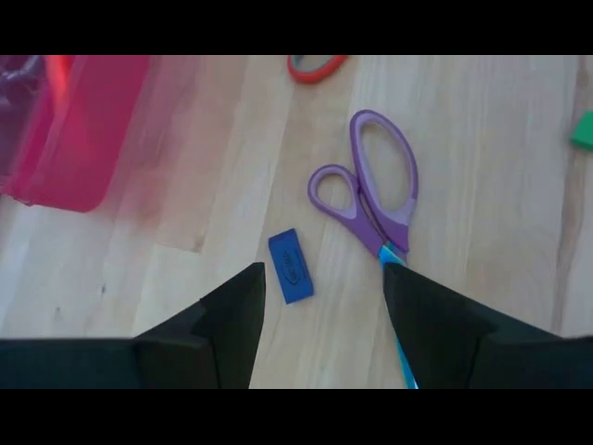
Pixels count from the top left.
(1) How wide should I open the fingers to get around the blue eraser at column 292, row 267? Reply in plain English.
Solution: Looks like 2.1 centimeters.
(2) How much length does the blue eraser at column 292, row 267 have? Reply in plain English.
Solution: 4.9 centimeters.
